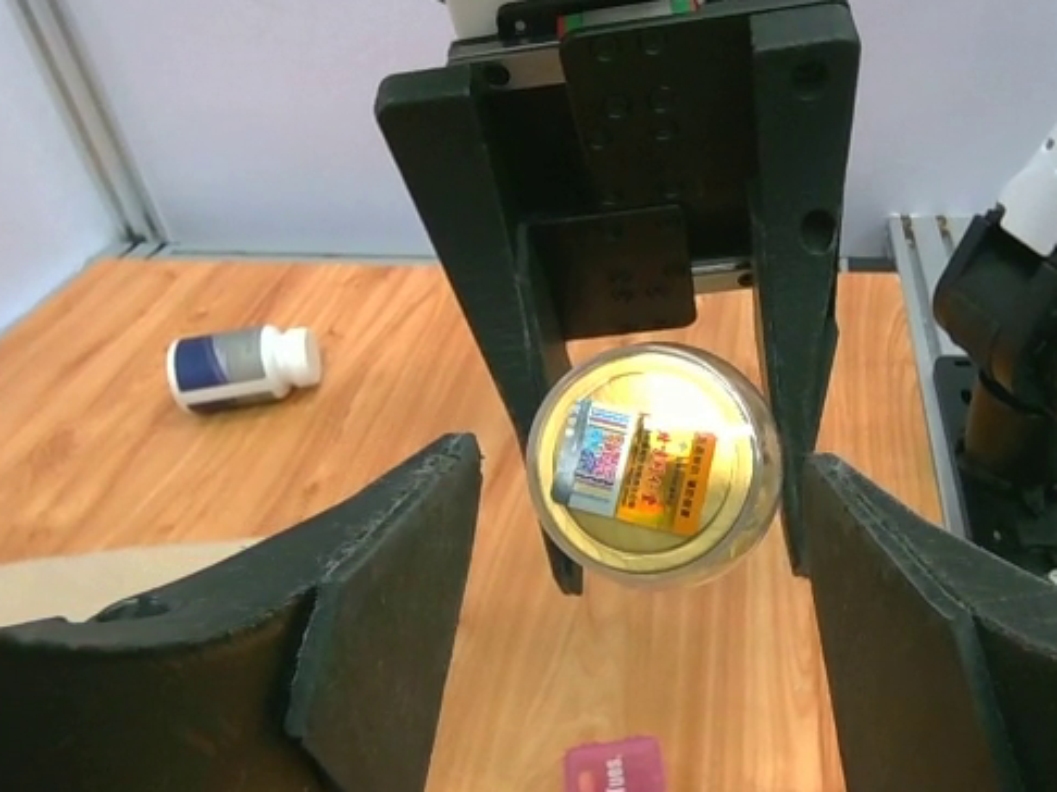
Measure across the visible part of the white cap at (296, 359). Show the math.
Physical span ≈ 3.8 cm
Opposite edges: (296, 329), (296, 386)
Apparent span = 386 − 329 = 57 px
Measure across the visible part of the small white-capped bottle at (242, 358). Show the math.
Physical span ≈ 4.8 cm
Opposite edges: (239, 331), (249, 402)
Apparent span = √((249 − 239)² + (402 − 331)²) = 72 px
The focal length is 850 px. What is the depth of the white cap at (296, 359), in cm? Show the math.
Distance from the camera = focal length × physical span / apparent span = 850 × 3.8 / 57 = 56.7 cm
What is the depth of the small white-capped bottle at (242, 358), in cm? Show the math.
Distance from the camera = focal length × physical span / apparent span = 850 × 4.8 / 72 = 56.7 cm
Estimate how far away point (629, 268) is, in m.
0.225
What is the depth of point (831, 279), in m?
0.189
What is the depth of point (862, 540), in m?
0.103
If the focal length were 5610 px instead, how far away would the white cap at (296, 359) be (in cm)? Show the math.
Distance from the camera = focal length × physical span / apparent span = 5610 × 3.8 / 57 = 374.0 cm
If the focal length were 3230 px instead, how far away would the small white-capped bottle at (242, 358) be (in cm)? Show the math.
Distance from the camera = focal length × physical span / apparent span = 3230 × 4.8 / 72 = 215.3 cm
